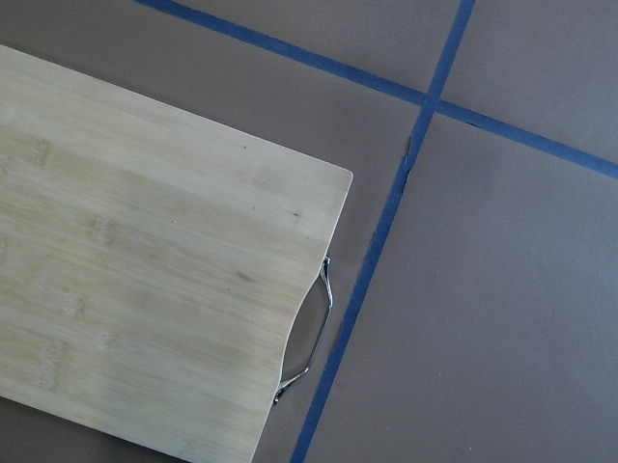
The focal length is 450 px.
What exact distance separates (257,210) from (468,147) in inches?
6.61

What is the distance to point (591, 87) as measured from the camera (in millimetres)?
342

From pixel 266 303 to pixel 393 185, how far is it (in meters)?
0.130

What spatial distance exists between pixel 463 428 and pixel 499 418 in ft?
0.097

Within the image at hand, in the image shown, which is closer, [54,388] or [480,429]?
[54,388]

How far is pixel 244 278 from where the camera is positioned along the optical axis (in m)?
0.327

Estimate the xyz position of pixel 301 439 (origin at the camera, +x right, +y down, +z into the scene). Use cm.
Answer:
(-0.6, 16.0, 34.1)

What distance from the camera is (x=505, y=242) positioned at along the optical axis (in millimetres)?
343

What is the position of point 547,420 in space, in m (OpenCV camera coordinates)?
(0.185, 0.148, 0.346)

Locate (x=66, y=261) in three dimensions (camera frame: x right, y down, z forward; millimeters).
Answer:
(-177, 23, 323)

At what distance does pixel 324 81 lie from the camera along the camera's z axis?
0.339 metres

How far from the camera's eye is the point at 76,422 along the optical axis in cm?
32.4

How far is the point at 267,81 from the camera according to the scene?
338 millimetres

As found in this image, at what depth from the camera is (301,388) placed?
0.341m

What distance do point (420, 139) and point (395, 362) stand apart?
0.172 meters

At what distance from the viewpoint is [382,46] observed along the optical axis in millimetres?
339

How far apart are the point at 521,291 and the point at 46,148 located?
0.371 m

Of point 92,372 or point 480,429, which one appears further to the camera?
point 480,429

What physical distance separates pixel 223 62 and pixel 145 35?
6.2 centimetres

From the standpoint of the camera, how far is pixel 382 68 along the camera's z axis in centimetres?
33.9
